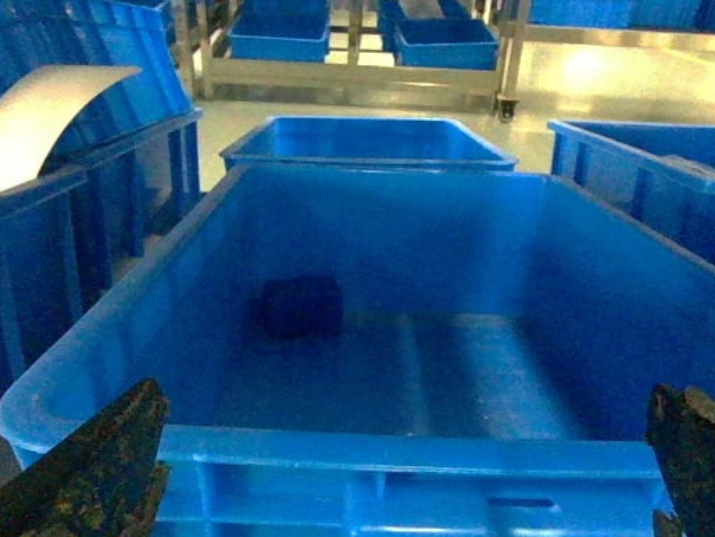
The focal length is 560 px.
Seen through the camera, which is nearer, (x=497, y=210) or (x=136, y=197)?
(x=497, y=210)

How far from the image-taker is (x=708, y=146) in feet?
3.22

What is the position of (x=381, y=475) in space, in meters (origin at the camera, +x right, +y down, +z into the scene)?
(0.007, 0.060, 0.161)

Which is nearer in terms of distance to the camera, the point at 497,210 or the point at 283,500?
the point at 283,500

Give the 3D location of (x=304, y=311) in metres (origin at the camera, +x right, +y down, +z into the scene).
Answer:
(-0.051, 0.042, 0.541)

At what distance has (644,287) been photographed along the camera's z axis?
0.38 metres

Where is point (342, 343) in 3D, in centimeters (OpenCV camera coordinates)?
(-1.5, 7.4, 54.7)

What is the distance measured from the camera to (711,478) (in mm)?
81

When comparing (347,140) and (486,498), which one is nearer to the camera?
(486,498)

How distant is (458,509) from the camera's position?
0.538ft

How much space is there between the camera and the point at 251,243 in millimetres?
550

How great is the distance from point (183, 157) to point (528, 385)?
648 mm

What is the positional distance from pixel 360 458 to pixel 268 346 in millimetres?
387

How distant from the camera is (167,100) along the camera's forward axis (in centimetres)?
81.9

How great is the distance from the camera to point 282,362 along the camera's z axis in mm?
509

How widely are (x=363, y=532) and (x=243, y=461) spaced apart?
0.04 m

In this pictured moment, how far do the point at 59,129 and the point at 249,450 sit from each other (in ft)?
1.38

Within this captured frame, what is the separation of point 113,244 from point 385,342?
13.41 inches

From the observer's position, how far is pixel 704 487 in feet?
0.27

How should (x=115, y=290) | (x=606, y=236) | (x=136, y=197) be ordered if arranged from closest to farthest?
1. (x=115, y=290)
2. (x=606, y=236)
3. (x=136, y=197)

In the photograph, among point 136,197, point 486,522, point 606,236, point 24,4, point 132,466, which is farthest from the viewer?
point 136,197

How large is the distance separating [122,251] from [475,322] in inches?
16.85

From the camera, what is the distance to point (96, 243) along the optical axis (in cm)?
58.7
